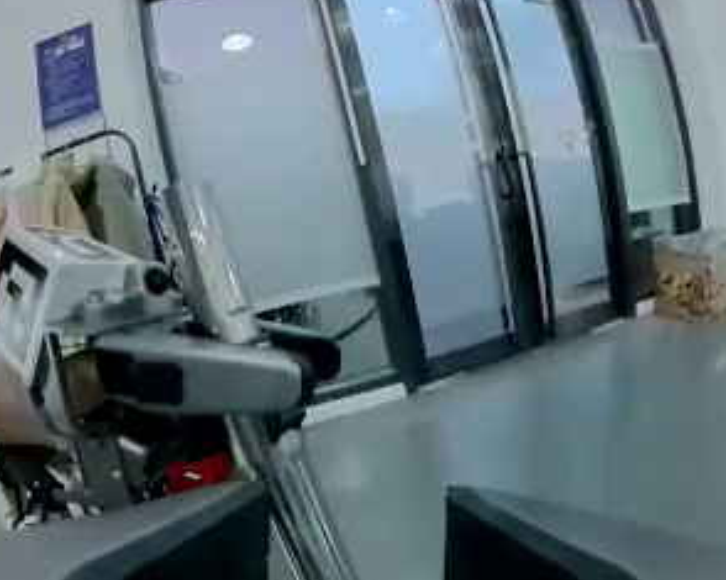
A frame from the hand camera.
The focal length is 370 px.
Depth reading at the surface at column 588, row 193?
about 2.28 m
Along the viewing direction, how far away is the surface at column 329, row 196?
about 1.97 m
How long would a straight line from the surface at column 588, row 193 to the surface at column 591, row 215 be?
about 0.15 m
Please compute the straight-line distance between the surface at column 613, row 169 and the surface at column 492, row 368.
about 1.56 m
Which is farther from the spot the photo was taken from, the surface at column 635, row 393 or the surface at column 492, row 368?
the surface at column 492, row 368
